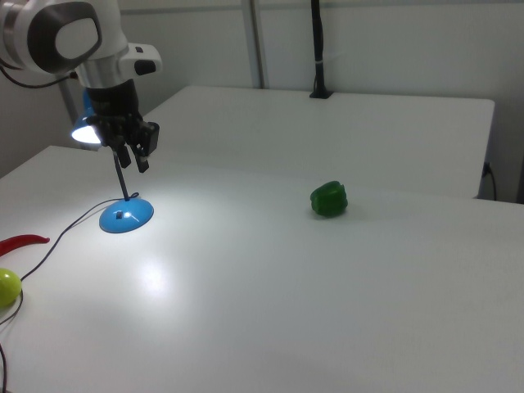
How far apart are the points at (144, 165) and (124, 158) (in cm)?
4.7
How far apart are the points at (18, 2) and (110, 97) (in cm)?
18.3
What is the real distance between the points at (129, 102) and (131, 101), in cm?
0.4
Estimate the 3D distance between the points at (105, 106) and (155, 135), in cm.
9.4
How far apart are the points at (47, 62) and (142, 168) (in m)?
0.280
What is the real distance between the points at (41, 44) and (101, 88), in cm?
15.2
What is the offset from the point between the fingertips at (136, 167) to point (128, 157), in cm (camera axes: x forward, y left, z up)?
0.4, 1.4, 1.8
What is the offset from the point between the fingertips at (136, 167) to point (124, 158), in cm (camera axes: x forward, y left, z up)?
-0.9, 2.0, 1.6
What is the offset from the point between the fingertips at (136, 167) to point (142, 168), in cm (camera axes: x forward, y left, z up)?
-2.2, -1.6, -0.3
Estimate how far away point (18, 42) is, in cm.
62.7
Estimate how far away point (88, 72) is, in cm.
74.2
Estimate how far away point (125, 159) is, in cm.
90.5
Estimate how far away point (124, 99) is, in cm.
78.8
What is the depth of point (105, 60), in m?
0.733
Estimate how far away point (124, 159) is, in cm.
90.1
